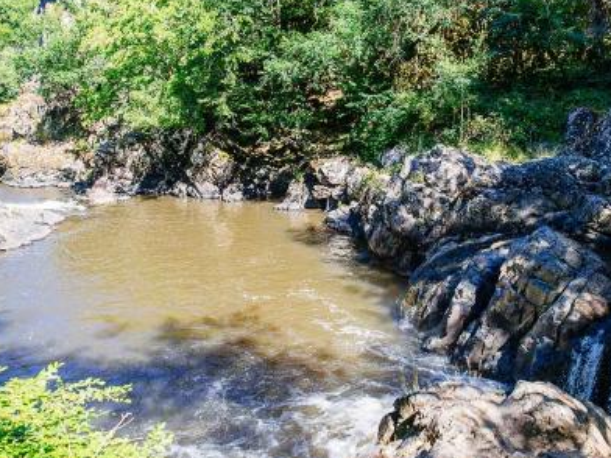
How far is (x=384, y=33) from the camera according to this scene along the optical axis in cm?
2373

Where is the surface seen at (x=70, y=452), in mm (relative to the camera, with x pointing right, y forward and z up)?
(-1902, 5023, -1814)

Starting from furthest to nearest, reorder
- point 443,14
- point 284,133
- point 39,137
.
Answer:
1. point 39,137
2. point 284,133
3. point 443,14

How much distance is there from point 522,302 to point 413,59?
1473cm

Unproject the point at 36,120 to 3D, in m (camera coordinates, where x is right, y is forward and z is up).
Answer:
(-16.87, 38.35, 6.82)

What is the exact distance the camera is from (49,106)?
120 ft

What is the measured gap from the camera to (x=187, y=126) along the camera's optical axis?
28850 mm

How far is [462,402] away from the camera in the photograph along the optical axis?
25.3ft

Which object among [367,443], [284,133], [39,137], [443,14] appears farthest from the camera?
[39,137]

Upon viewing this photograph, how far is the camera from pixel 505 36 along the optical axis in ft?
74.1

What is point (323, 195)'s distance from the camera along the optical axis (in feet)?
83.7

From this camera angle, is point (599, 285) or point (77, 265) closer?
point (599, 285)

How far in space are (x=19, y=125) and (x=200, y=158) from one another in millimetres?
17639

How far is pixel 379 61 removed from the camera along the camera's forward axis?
81.0 ft

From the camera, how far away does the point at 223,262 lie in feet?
64.0

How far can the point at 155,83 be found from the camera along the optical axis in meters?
28.5

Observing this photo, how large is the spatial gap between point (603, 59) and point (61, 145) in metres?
28.1

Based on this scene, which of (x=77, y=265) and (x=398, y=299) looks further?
(x=77, y=265)

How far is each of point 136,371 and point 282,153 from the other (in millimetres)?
16423

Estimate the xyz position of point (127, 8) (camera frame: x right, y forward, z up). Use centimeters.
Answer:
(-868, 2951, 1075)

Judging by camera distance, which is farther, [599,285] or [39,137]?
[39,137]

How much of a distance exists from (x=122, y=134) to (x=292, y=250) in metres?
14.2

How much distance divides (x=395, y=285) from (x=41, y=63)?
28238 millimetres
